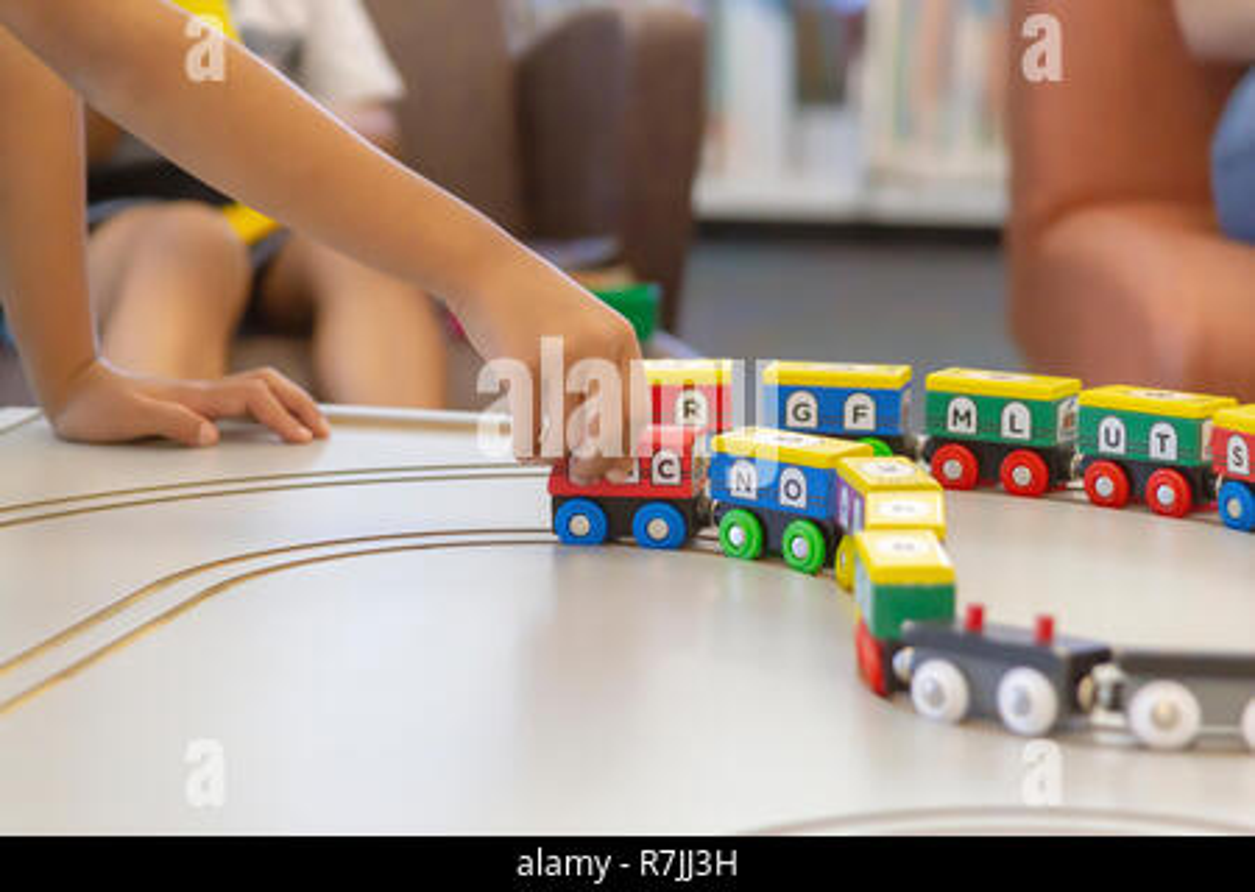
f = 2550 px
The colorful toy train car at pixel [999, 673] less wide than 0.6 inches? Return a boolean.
false
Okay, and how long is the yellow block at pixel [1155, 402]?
The overall length of the yellow block at pixel [1155, 402] works out to 2.6 inches.
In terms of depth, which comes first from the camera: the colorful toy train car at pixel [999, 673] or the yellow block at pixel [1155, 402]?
Between the yellow block at pixel [1155, 402] and the colorful toy train car at pixel [999, 673], the nearer to the camera turns out to be the colorful toy train car.
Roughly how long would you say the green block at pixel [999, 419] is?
At its longest, the green block at pixel [999, 419] measures roughly 2.5 inches.
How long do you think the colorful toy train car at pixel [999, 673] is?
Based on the photo, the length of the colorful toy train car at pixel [999, 673] is estimated at 2.6 inches.
